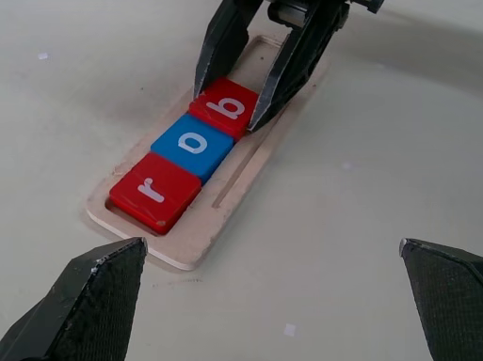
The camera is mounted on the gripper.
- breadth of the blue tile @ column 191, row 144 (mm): 32
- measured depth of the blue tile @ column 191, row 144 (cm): 18
